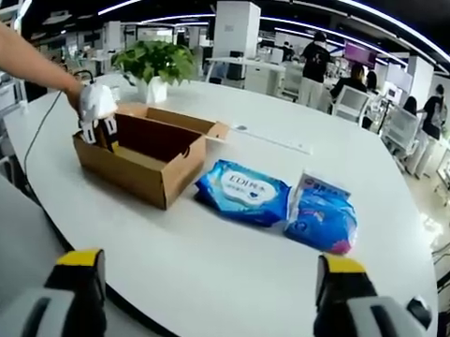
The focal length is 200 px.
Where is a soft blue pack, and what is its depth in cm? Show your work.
Position in the image: (245, 195)
Edges: (200, 178), (286, 211)
Apparent size = sqrt((286 - 200)^2 + (211 - 178)^2) = 92 px
Real size ≈ 16.8 cm
Distance from the camera = focal length * real size / apparent size = 200 * 16.8 / 92 = 36.5 cm
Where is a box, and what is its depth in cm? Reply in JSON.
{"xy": [158, 159], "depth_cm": 48.0}
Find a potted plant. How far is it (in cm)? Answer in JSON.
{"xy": [158, 64], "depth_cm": 72.9}
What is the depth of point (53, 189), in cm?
35.3
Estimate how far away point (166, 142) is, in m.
0.465
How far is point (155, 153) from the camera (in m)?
0.493
